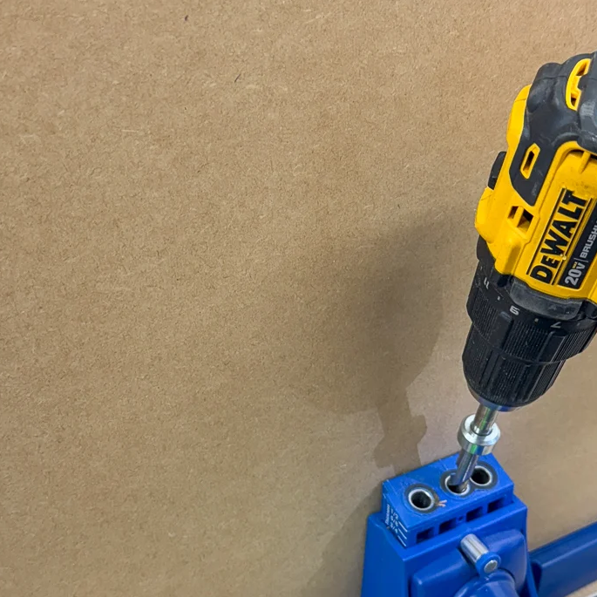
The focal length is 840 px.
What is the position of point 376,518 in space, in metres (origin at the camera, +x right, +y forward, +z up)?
(0.06, 0.63, -0.17)

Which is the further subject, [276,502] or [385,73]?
[276,502]

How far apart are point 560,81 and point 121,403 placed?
30cm

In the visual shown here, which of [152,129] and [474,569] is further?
[474,569]

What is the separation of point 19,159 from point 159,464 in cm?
21

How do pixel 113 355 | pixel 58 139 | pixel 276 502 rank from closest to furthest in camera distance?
pixel 58 139
pixel 113 355
pixel 276 502

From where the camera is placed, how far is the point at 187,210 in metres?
0.45

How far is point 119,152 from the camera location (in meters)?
0.42

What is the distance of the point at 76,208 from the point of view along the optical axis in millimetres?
420

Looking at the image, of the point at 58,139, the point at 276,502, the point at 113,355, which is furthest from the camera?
the point at 276,502

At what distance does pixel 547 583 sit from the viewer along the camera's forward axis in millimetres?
748

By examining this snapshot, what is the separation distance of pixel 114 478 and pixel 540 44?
0.36 m

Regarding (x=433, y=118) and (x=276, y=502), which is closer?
(x=433, y=118)

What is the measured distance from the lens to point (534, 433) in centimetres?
69

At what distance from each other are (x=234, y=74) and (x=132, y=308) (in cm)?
13

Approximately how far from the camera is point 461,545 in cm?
61

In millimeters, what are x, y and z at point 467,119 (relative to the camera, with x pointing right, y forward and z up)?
(101, 504, 105)

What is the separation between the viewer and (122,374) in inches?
18.9

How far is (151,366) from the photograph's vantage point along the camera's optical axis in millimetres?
485

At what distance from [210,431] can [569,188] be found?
0.26 m

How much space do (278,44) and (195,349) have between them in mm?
176

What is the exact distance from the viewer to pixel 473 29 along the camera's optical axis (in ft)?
1.56

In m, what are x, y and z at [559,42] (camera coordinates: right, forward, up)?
(0.16, 0.51, 0.15)
